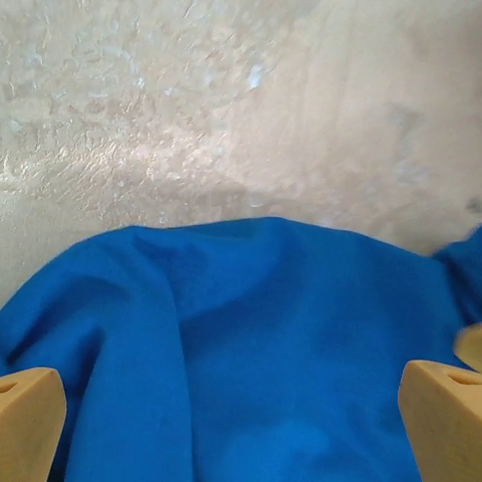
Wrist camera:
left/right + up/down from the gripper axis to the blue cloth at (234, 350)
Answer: Right by 0.3 cm, down by 5.0 cm
